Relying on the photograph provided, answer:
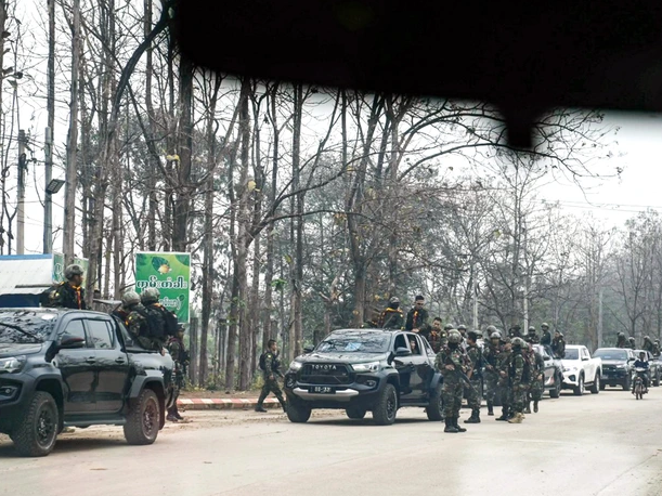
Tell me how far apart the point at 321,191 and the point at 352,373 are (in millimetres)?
38365

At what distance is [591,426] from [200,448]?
30.2 ft

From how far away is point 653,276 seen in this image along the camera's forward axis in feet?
233

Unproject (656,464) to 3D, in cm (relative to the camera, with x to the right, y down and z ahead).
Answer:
(421, 280, 1403)

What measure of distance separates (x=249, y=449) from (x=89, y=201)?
31.5 metres

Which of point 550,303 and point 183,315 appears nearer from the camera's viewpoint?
point 183,315

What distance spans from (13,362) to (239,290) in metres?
19.7

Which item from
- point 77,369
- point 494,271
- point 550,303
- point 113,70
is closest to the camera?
point 77,369

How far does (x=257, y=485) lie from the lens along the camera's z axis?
1063 cm

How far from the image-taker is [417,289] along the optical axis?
55.0 meters

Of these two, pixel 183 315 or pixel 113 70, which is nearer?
pixel 183 315

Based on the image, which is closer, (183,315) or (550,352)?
(183,315)

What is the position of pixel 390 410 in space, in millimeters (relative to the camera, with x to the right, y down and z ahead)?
(1104, 3020, 20149)

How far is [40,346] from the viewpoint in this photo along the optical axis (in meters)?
13.4

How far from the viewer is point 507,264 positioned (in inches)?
2243

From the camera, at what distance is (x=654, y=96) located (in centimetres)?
787

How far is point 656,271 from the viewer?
233 ft

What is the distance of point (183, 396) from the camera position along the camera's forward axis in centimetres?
2788

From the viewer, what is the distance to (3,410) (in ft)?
41.2

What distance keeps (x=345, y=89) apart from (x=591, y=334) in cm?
6603

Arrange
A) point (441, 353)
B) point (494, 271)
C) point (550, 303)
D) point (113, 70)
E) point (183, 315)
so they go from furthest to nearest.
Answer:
point (550, 303), point (494, 271), point (113, 70), point (183, 315), point (441, 353)

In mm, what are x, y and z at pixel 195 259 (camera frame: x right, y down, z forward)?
(-5975, 502, 48173)

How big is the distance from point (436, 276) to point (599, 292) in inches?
1070
